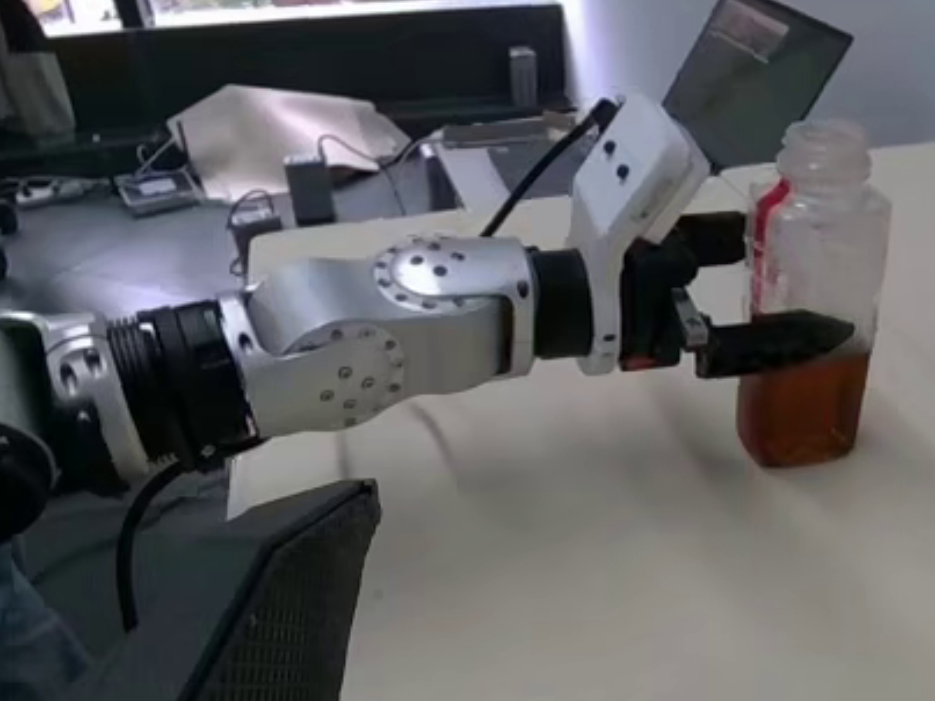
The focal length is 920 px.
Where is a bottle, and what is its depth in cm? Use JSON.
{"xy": [820, 237], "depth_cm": 37.3}
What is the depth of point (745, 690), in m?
0.33
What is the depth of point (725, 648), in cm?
35.1
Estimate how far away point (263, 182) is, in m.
1.54
